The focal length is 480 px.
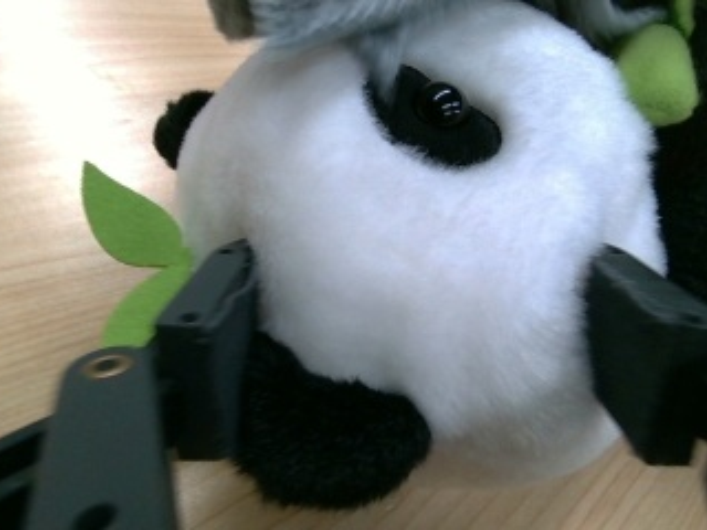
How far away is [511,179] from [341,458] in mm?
65

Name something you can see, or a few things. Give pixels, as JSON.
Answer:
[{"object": "green felt leaf", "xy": [122, 215]}]

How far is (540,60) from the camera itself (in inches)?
4.21

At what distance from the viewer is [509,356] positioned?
87 mm

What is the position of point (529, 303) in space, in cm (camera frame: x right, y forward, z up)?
(3.2, 8.7, -0.7)

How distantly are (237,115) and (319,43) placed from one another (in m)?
0.026

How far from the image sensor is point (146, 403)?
0.061 meters

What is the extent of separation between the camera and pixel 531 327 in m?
0.086

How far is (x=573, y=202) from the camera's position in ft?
0.282

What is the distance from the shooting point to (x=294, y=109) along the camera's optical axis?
0.352 ft

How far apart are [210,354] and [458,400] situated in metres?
0.049

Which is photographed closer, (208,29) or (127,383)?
(127,383)

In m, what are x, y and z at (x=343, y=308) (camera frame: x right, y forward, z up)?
(-0.002, 0.098, -0.009)

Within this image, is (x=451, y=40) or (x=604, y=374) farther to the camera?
(x=451, y=40)

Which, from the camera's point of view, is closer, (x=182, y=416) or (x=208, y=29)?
(x=182, y=416)

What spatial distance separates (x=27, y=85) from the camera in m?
0.211

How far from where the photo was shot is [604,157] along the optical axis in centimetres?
10.1
